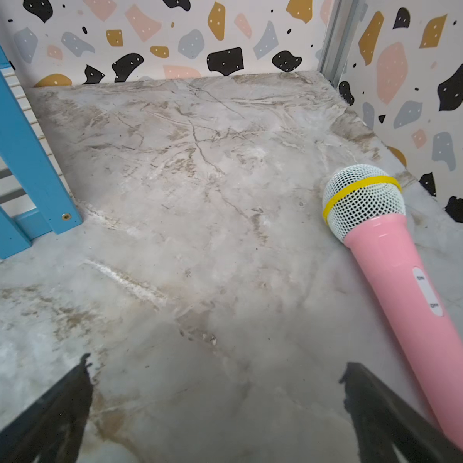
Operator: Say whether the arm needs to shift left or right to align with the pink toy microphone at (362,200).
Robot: Right for the pink toy microphone at (362,200).
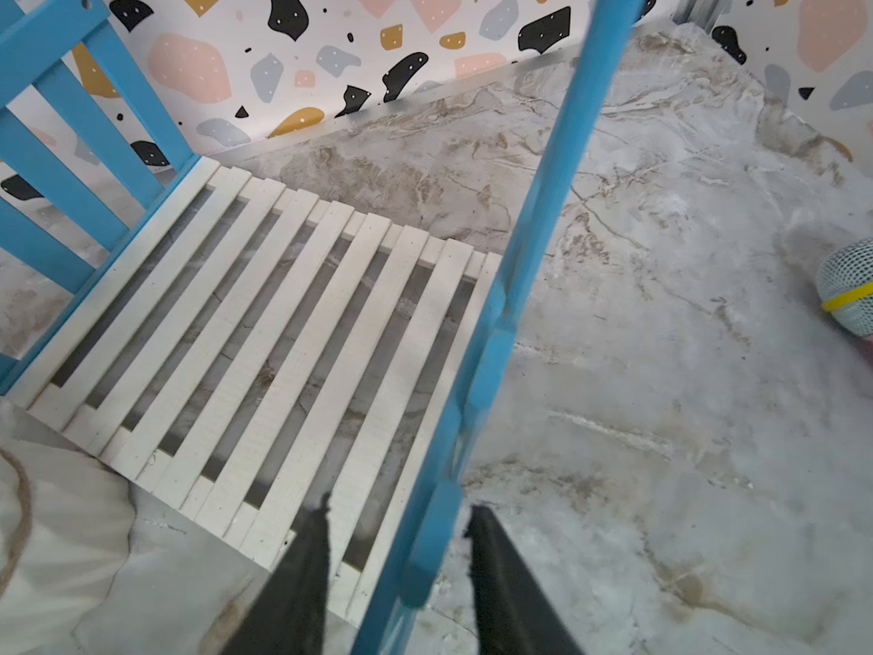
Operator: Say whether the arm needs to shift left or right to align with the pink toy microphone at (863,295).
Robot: Right for the pink toy microphone at (863,295).
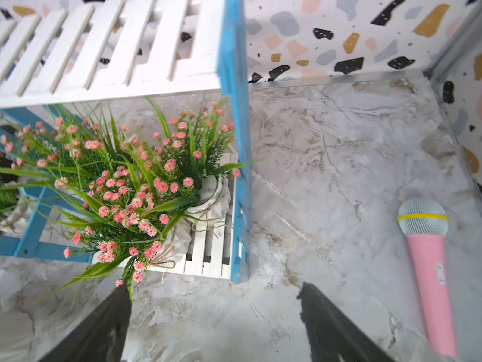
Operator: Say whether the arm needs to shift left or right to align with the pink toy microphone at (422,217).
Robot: Right for the pink toy microphone at (422,217).
